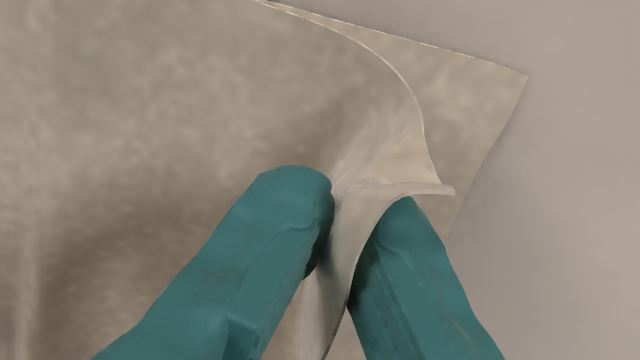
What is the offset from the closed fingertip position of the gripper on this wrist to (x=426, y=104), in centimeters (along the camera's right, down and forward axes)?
(2.2, -2.5, 1.8)

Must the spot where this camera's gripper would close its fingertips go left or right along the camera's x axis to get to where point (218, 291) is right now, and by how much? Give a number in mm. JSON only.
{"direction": "left", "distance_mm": 17}

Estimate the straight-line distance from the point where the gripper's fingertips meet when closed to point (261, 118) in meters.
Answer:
0.04

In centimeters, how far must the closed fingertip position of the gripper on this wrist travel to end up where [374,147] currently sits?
1.8

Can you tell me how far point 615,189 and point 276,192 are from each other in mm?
94

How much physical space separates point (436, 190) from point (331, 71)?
0.05 m

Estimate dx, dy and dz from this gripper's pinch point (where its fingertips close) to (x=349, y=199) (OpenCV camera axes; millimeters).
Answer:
(3, -4, -16)

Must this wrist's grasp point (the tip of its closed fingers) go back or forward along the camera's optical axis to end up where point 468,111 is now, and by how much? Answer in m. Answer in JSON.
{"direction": "forward", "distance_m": 0.018}

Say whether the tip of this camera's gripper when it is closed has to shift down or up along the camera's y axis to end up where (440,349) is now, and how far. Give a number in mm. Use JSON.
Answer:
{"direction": "down", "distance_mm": 17}

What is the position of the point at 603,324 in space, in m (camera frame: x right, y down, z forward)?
(0.083, 0.042, 0.178)

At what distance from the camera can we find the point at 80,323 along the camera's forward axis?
0.591 feet

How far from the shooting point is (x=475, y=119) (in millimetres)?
142

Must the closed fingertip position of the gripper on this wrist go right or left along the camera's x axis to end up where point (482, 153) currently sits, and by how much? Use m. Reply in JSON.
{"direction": "right", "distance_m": 0.037}

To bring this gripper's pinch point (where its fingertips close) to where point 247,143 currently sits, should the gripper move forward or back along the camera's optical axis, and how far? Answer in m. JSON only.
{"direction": "forward", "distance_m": 0.026}

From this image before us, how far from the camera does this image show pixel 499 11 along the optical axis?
0.426 feet

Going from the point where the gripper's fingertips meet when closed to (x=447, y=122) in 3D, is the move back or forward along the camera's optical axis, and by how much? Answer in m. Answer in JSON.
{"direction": "forward", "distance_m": 0.020}

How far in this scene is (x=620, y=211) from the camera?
15.6 cm

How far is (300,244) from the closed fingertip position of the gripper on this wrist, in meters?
0.02

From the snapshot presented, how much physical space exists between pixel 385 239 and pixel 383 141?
0.090 feet

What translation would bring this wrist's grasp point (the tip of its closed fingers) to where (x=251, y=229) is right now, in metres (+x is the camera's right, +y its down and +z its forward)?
(-0.014, 0.000, -0.022)
